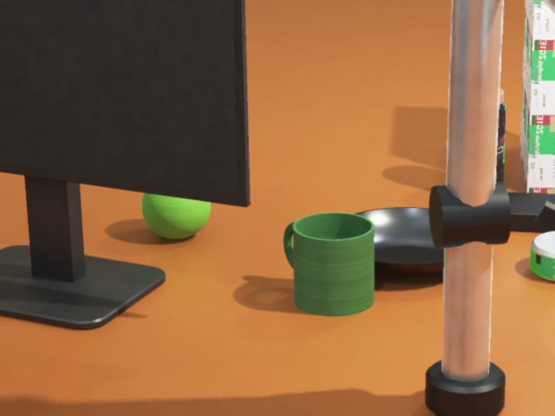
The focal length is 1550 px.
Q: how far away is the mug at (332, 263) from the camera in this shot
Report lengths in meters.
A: 1.62 m
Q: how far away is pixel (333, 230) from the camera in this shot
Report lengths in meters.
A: 1.70 m
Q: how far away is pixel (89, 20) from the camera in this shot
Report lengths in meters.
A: 1.59 m
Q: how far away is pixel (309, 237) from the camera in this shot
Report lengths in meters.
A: 1.62 m
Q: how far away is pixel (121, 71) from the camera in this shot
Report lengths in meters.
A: 1.59 m
